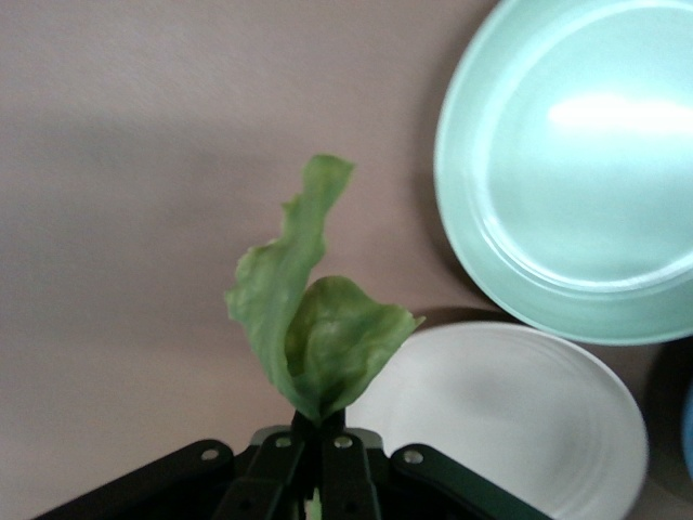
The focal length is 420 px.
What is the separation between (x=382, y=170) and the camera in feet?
0.783

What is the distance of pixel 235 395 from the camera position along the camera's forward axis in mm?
297

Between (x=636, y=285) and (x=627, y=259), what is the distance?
16 millimetres

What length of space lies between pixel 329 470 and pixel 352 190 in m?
0.168

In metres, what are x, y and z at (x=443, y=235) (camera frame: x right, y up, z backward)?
(0.055, 0.017, -0.246)

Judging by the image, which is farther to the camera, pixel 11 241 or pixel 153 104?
pixel 11 241

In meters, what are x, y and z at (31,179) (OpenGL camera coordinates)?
(-0.200, 0.054, -0.261)

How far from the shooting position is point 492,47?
0.638 ft

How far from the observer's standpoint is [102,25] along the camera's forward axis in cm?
22.9

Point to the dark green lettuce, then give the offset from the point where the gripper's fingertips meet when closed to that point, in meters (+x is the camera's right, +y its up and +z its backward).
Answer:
(314,325), offset (0.000, 0.044, 0.038)

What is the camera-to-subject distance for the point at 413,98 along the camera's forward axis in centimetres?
22.5

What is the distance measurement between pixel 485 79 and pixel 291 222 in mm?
140

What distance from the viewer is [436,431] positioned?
28.3 cm

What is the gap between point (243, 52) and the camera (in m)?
0.226

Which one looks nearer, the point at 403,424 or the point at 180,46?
the point at 180,46

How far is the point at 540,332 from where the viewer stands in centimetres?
23.4

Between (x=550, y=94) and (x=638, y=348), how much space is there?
0.162 meters

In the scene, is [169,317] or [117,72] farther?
[169,317]
